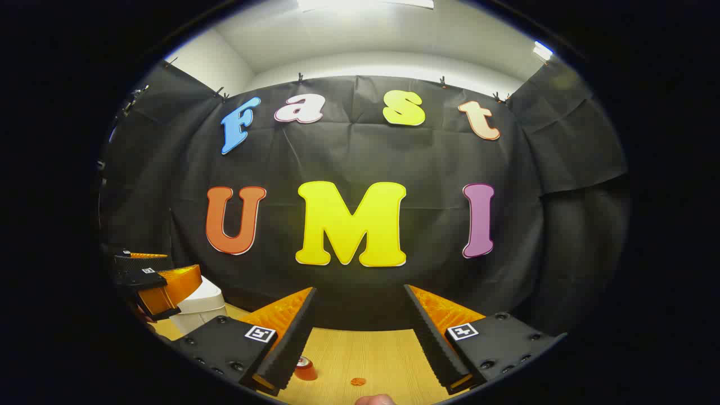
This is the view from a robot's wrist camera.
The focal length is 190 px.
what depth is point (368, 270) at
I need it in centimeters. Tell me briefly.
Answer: Measured from the camera, point (368, 270) is 53.9 cm away.
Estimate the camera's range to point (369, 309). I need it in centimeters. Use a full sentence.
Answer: Relative to the camera, point (369, 309) sits at a depth of 53.5 cm.
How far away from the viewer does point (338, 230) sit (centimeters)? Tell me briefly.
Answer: Point (338, 230) sits 55.7 cm from the camera.
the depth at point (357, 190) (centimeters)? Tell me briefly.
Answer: From the lens, point (357, 190) is about 58.8 cm away.
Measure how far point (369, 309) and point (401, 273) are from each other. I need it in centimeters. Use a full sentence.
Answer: Measured in 3D, the distance from point (369, 309) to point (401, 273) is 19.2 cm.
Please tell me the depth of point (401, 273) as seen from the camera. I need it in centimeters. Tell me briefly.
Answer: Point (401, 273) lies at roughly 53.6 cm from the camera.
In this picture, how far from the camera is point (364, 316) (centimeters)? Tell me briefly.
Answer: Judging by eye, point (364, 316) is 53.7 cm from the camera.
